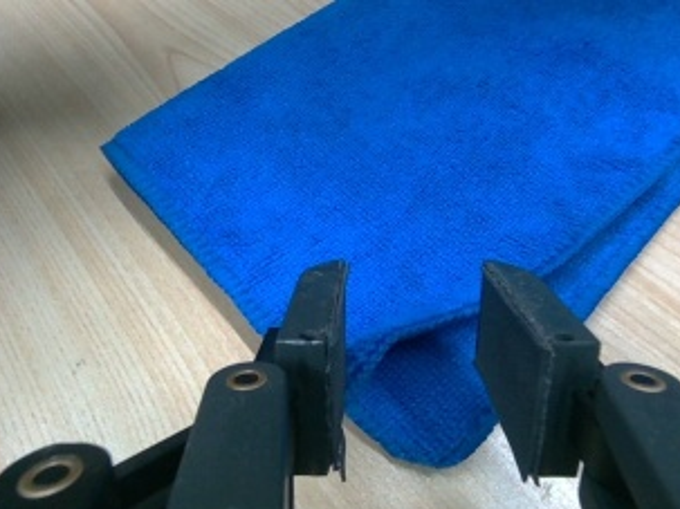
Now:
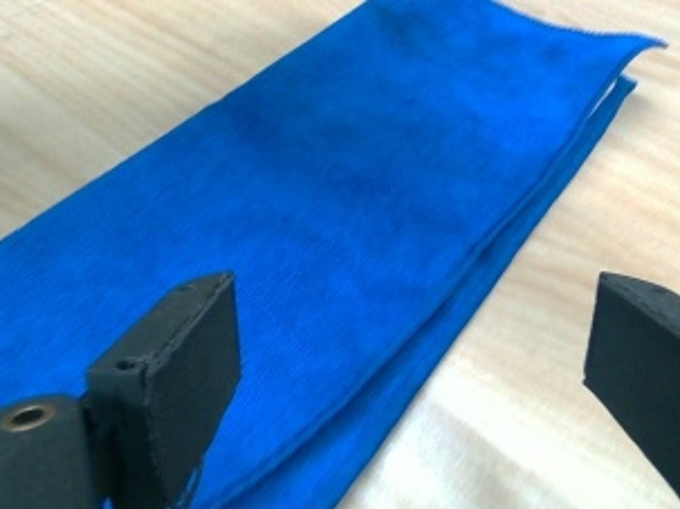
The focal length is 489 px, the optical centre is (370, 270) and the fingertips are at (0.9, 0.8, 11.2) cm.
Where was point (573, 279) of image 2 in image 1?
out of view
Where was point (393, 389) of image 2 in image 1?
[604, 260]
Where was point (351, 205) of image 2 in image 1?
[552, 74]
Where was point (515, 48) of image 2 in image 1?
out of view
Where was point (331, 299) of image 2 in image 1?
[533, 166]
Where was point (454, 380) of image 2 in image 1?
[666, 258]
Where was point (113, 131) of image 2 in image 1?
out of view
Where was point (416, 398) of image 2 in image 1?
[626, 270]
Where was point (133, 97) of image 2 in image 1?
out of view
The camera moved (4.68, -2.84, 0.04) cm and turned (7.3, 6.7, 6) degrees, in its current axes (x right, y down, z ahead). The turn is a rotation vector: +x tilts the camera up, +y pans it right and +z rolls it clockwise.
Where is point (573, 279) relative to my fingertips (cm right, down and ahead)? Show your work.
In image 1: out of view, so can't triangulate
Estimated depth: about 18.2 cm
Right of the camera = (x - centre x) * depth / focal length = (573 - 370) * 18.2 / 489 = 7.6 cm
Down from the camera = (y - centre y) * depth / focal length = (279 - 270) * 18.2 / 489 = 0.3 cm
From the fingertips = (right, down, depth) - fingertips = (7.6, 0.3, 18.2) - (0.9, 0.8, 11.2) = (6.7, -0.5, 7.0) cm
Would the fingertips close on that exact spot? no
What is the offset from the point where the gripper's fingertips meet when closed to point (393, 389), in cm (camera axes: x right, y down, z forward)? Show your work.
In image 1: (604, 260)
Lens distortion: small
Corrected for the turn = (604, 260) rotated by (-7.3, -6.7, -6) degrees = (539, 301)
Parallax in x = 539 - 393 = 146 px
Pixels from centre = 539 - 370 = 169 px
Depth = (focal length * move right - pixels from centre * move ahead) / parallax = (489 * 4.68 - 169 * 0.04) / 146 = (2288.52 - 6.76) / 146 = 2281.76 / 146 = 15.6 cm
Right of the camera = (x - centre x) * depth / focal length = (393 - 370) * 15.6 / 489 = 0.7 cm
Down from the camera = (y - centre y) * depth / focal length = (389 - 270) * 15.6 / 489 = 3.8 cm
From the fingertips = (right, down, depth) - fingertips = (0.7, 3.8, 15.6) - (0.9, 0.8, 11.2) = (-0.2, 3.0, 4.4) cm
Would the fingertips close on that exact spot? no
